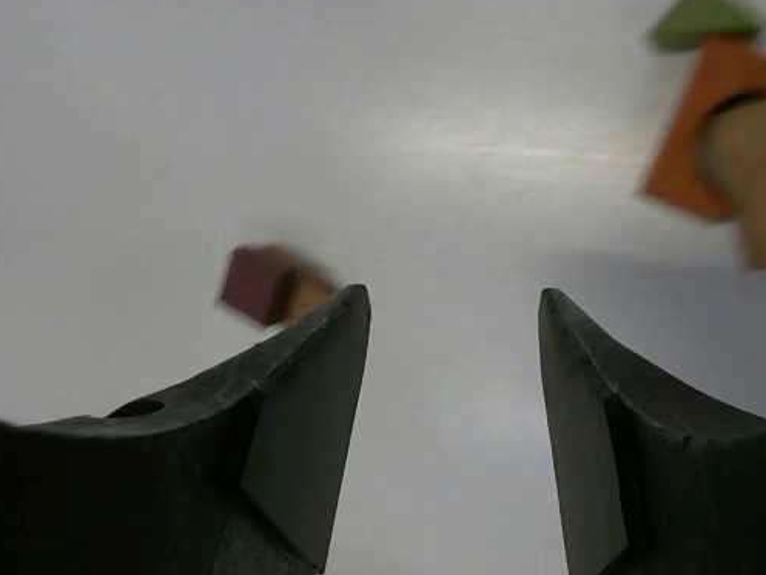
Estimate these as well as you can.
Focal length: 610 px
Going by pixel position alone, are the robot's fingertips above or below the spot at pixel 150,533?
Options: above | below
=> above
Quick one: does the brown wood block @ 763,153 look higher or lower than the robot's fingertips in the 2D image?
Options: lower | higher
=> higher
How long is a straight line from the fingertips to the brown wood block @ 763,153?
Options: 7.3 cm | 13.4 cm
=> 13.4 cm
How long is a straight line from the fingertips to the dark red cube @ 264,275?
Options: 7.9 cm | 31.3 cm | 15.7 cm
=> 15.7 cm
